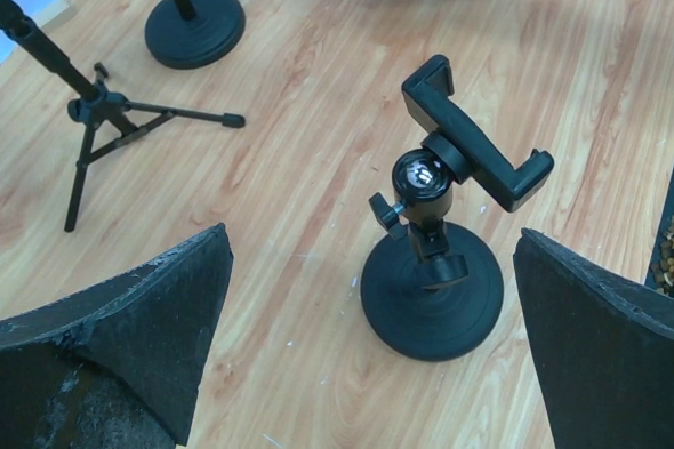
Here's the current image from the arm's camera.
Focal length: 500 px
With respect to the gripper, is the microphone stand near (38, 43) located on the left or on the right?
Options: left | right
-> left
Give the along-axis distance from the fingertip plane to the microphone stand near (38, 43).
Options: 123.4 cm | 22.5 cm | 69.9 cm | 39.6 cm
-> 22.5 cm
